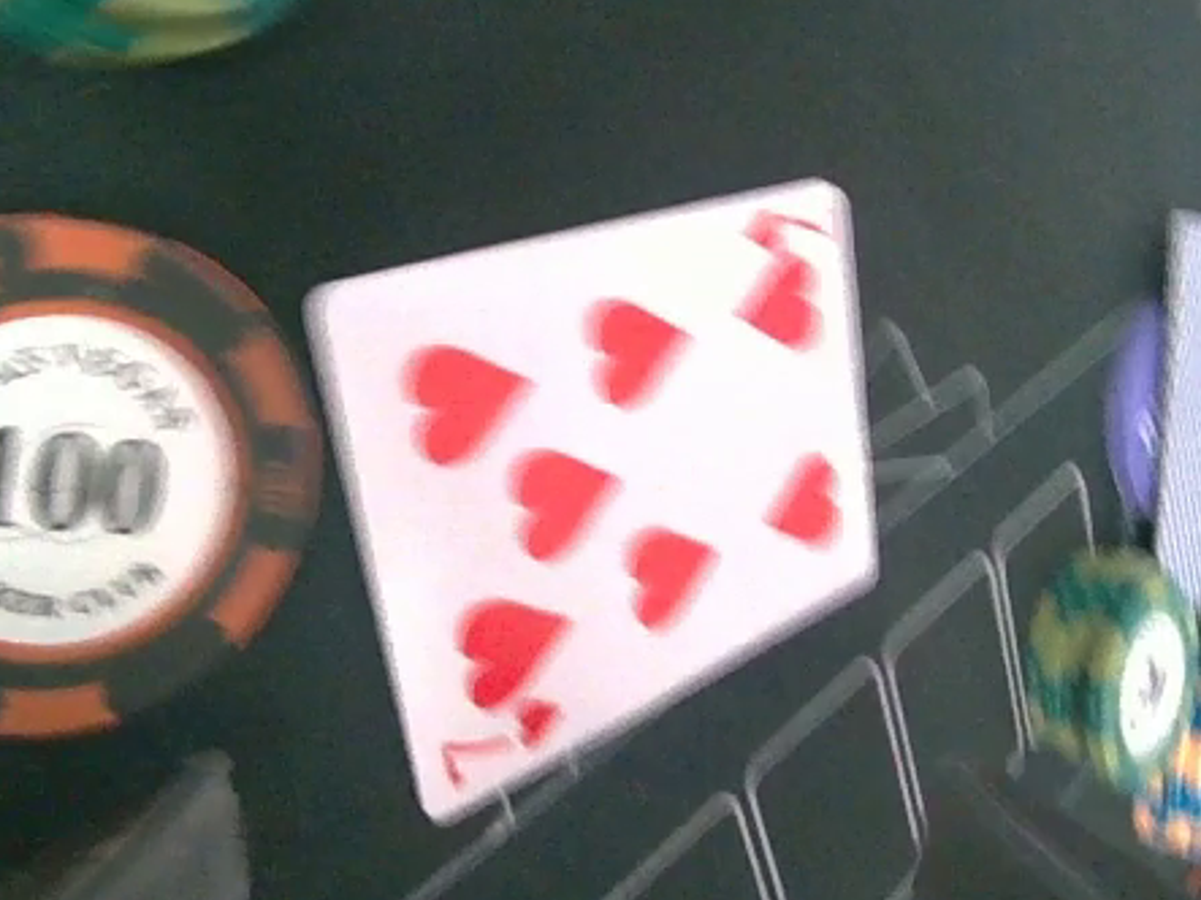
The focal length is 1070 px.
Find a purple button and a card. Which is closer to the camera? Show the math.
Purple button: at (1137, 378), depth ~ 21.4 cm
Card: at (600, 426), depth ~ 13.0 cm
Comparison: 13.0 < 21.4
Closer: card
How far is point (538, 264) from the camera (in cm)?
12.3
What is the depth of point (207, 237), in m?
0.099
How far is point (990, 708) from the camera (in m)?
0.195
